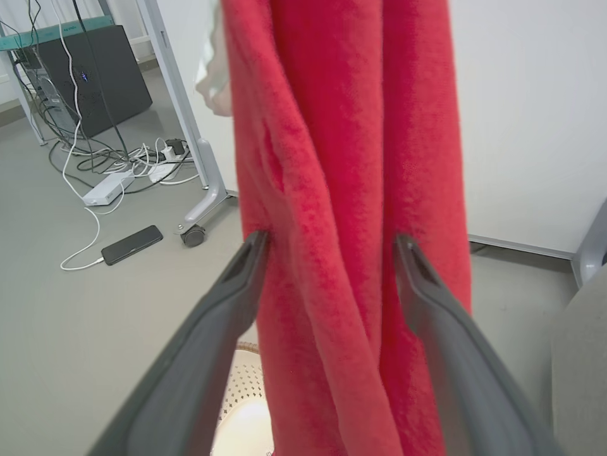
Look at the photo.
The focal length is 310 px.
* **viewer distance to the spot at (148, 206) (centimeters):** 109.8
* **measured depth of the spot at (22, 287) (centimeters):** 86.6
* **depth of the spot at (113, 225) (centimeters):** 103.5
* **proximity winner the spot at (121, 158) vs the spot at (191, 298):** spot at (191, 298)
* **distance camera to the spot at (323, 257) (centimeters):** 9.4
* **the spot at (51, 158) observed depth (centimeters):** 154.2
